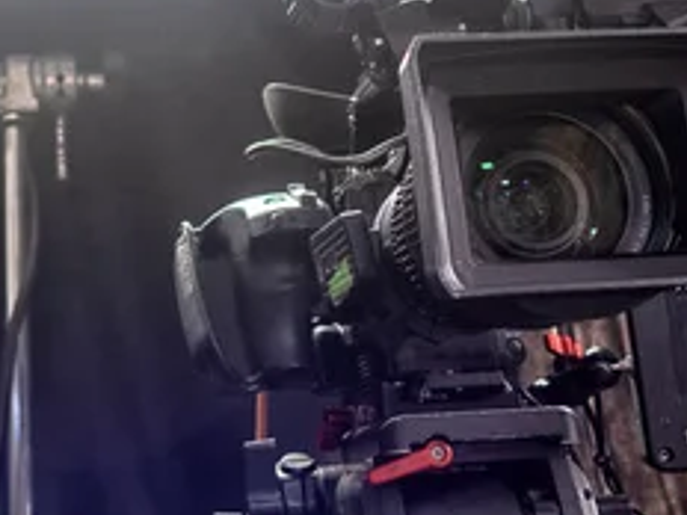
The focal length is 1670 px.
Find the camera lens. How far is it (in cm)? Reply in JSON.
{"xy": [567, 187], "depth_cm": 78.8}
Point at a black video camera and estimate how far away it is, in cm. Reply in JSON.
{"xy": [507, 155], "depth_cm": 79.1}
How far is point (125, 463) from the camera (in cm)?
109.2
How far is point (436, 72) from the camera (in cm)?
75.9
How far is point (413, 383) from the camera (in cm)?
81.0
